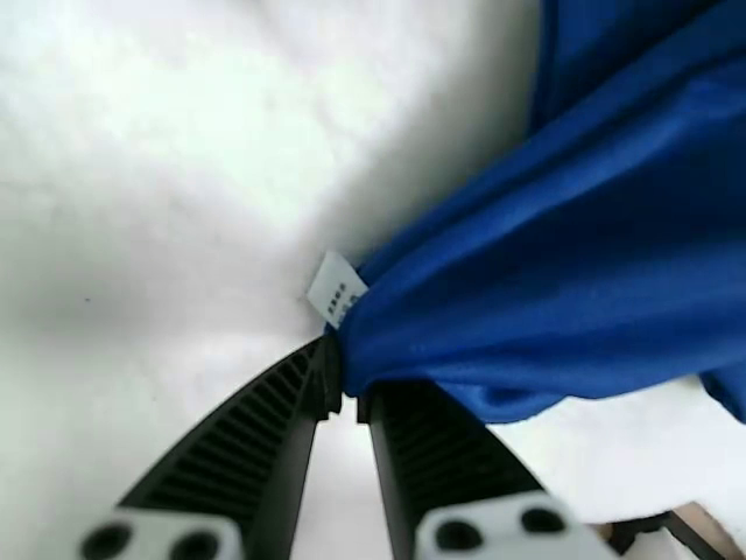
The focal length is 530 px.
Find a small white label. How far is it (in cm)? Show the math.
Pixel: (336, 292)
Edges: (316, 311), (351, 265)
Apparent span = √((351 - 316)² + (311 - 265)²) = 58 px
True span ≈ 1.4 cm
Depth = focal length × true span / apparent span = 530 × 1.4 / 58 = 12.8 cm
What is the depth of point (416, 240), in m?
0.11
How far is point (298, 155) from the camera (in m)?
0.11
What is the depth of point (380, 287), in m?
0.11
